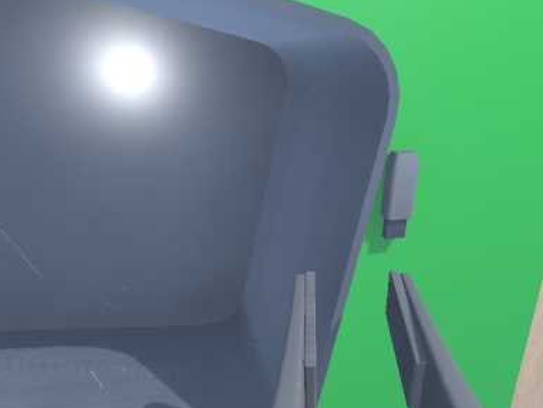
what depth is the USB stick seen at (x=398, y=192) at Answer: 0.189 m
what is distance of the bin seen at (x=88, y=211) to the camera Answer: 0.162 m
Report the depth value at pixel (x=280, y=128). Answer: 0.166 m
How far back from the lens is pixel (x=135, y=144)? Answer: 0.157 m
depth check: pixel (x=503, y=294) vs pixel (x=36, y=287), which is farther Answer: pixel (x=503, y=294)
